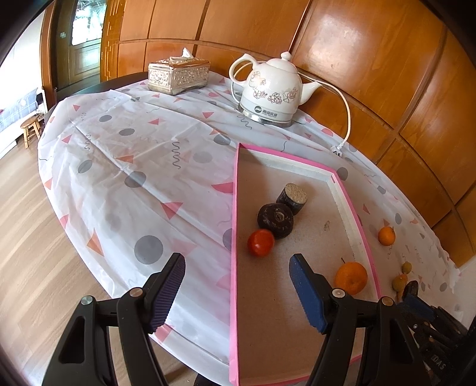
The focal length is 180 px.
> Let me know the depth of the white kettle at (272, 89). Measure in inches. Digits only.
13.6
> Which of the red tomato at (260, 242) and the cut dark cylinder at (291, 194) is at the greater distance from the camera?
cut dark cylinder
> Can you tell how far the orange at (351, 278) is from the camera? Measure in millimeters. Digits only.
162
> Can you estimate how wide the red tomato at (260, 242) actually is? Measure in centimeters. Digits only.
2.7
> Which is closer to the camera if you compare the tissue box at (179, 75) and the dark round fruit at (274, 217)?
dark round fruit
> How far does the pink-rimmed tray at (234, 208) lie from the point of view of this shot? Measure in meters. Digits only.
0.185
